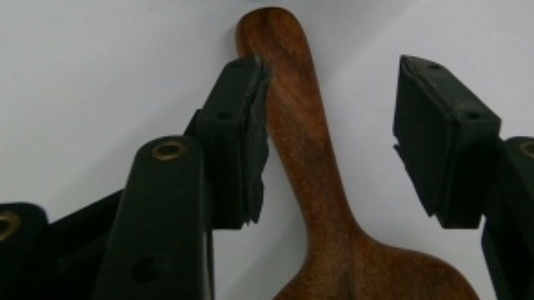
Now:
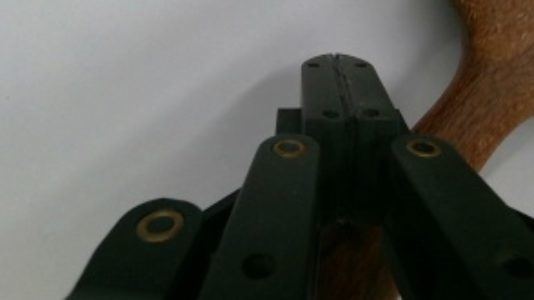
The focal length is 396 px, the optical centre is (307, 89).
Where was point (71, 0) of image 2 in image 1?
out of view
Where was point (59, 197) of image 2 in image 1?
out of view
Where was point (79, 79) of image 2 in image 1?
out of view
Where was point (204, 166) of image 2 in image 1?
out of view
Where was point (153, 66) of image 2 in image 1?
out of view
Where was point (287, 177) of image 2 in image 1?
on the gripper
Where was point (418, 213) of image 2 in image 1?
on the gripper
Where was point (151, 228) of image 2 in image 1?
on the gripper
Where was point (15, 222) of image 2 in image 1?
out of view
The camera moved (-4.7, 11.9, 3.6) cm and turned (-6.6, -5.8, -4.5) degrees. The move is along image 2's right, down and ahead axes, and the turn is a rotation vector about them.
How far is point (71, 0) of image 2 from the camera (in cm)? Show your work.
Match in image 1: out of view, so can't triangulate
Depth by eye ~ 12.2 cm
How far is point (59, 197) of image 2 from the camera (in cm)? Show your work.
Match in image 1: out of view, so can't triangulate
Depth by eye ~ 11.1 cm
